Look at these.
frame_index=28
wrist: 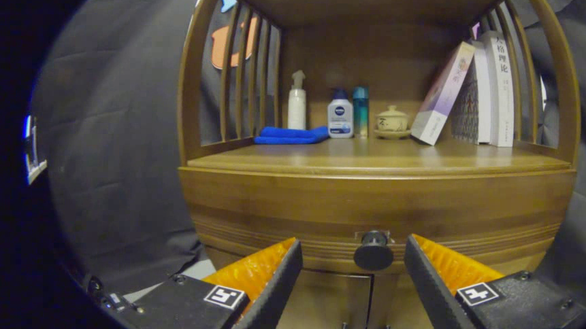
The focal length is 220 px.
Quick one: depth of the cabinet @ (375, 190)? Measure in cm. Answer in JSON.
{"value_cm": 19.5}

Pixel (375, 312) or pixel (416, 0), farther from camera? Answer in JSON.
{"value": "pixel (416, 0)"}

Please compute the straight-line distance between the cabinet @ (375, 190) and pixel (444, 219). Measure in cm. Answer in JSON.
{"value_cm": 8.2}

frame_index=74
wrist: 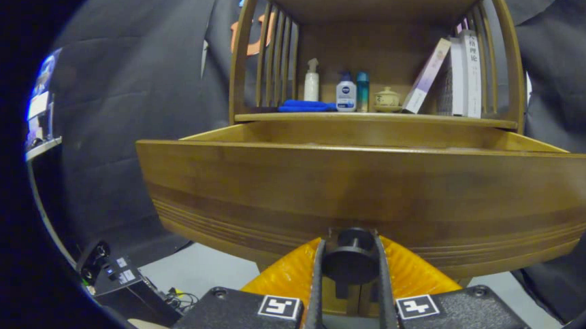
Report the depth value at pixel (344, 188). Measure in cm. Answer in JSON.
{"value_cm": 13.4}

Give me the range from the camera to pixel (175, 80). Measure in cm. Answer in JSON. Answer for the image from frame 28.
{"value_cm": 96.9}

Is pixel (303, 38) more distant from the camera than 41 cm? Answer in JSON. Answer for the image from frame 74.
{"value": true}

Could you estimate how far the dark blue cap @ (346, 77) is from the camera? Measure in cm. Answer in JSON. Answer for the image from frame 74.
{"value_cm": 59.8}

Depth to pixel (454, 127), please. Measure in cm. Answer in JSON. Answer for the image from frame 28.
{"value_cm": 40.6}

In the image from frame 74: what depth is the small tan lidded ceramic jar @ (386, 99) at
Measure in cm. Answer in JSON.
{"value_cm": 53.0}

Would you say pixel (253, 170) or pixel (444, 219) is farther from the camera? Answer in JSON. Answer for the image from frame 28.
{"value": "pixel (253, 170)"}

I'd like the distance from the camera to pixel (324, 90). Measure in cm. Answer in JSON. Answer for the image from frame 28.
{"value_cm": 53.0}

